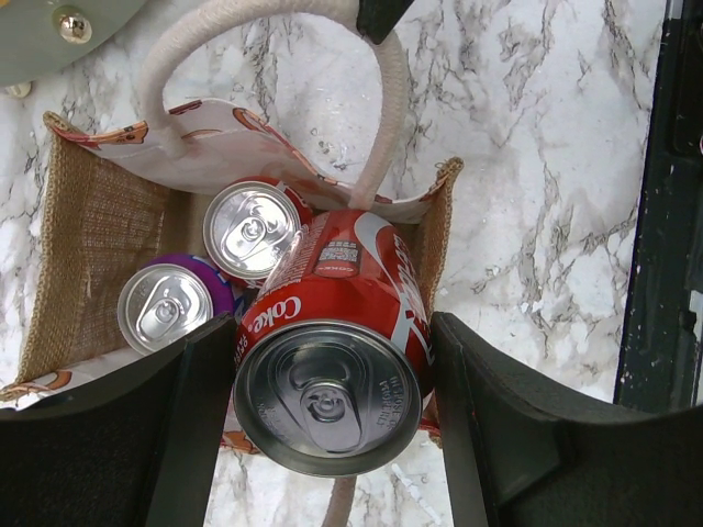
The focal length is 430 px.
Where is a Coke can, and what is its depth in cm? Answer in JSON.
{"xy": [335, 359], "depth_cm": 11.7}
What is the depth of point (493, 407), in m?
0.079
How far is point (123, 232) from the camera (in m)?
0.269
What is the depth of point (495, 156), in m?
0.351
